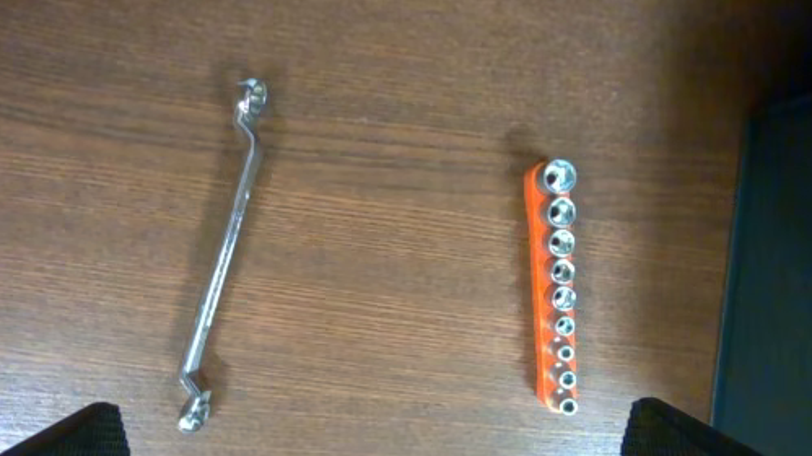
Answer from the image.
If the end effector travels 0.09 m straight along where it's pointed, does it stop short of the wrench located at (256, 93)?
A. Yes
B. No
A
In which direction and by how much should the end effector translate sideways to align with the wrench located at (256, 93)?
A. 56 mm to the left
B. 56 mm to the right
A
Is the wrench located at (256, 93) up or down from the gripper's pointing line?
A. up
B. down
A
